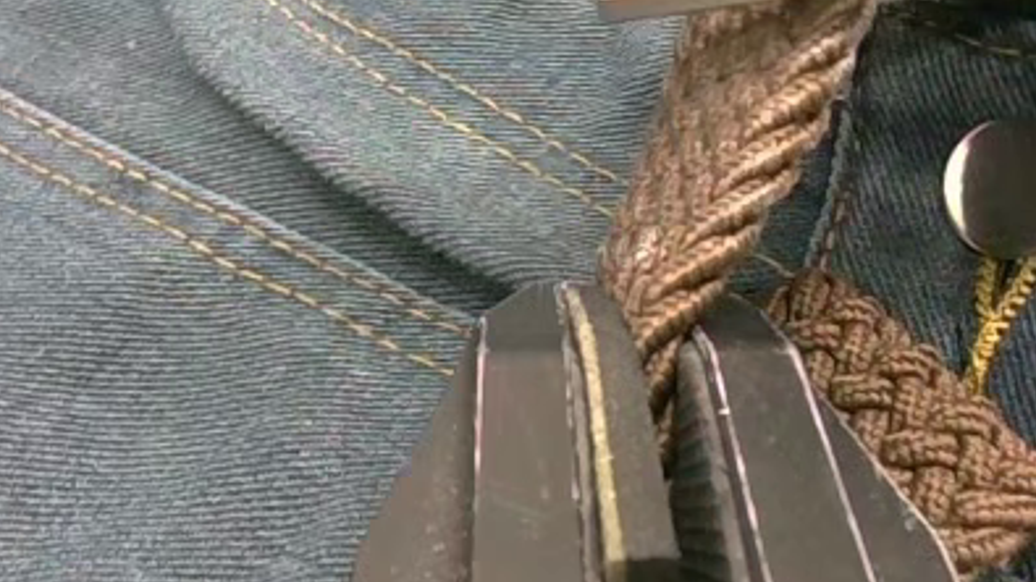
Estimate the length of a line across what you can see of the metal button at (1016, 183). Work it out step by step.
Real size ≈ 1.5 cm
Endpoints: (1016, 121), (1016, 258)
Apparent size = 258 − 121 = 137 px
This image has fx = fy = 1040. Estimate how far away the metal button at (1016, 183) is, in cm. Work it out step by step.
Depth = focal length × real size / apparent size = 1040 × 1.5 / 137 = 11.4 cm
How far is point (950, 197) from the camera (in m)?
0.111
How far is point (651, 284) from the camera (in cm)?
8.2
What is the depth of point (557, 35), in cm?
15.0
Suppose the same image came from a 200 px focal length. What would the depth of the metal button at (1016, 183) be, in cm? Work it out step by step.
Depth = focal length × real size / apparent size = 200 × 1.5 / 137 = 2.2 cm
